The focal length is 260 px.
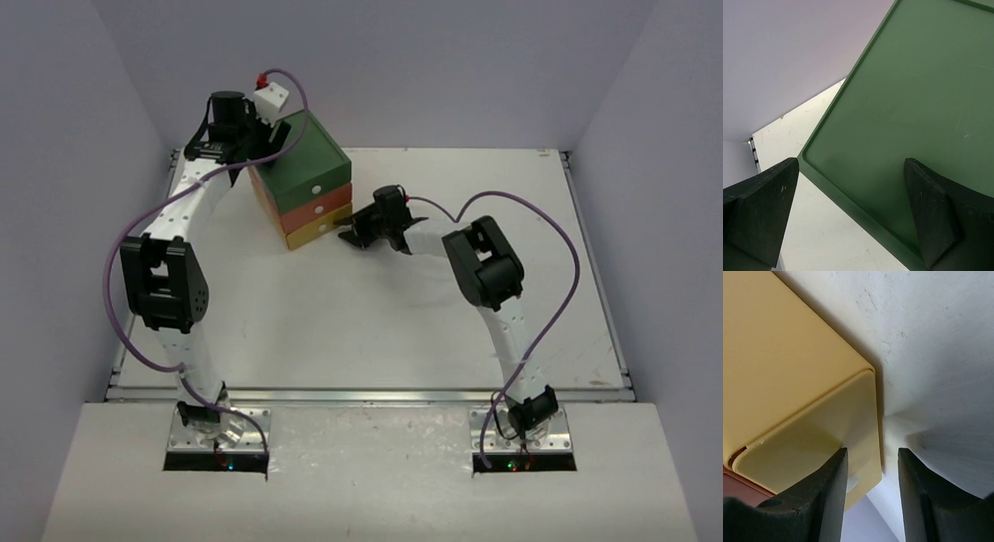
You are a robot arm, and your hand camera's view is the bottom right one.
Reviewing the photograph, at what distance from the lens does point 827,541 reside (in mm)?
87

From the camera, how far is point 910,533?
10.1 cm

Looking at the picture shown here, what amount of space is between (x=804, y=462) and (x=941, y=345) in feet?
0.270

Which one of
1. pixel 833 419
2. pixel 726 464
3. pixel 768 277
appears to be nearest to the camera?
pixel 726 464

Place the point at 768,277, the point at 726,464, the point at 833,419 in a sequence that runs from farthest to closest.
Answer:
the point at 768,277
the point at 833,419
the point at 726,464

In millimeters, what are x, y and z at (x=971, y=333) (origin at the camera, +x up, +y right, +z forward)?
(19, 29, 66)

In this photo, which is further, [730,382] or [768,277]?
[768,277]

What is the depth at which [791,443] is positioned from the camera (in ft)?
0.347

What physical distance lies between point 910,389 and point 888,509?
0.352 meters

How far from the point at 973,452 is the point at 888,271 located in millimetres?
71

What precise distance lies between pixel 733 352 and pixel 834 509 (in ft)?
0.257

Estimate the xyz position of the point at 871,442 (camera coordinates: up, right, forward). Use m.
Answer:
(-0.024, 0.009, 0.171)

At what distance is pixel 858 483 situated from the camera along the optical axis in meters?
0.213

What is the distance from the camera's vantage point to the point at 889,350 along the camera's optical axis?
0.108 metres

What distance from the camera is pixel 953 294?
6.4 cm

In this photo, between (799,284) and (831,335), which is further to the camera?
(799,284)

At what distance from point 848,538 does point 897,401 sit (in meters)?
0.619

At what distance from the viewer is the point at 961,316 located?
66mm

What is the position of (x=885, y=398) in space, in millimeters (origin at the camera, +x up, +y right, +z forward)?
(4, 15, 141)

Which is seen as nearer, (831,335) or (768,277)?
(831,335)

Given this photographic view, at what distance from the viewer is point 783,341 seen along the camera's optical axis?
0.118m

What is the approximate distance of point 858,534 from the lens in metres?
0.653
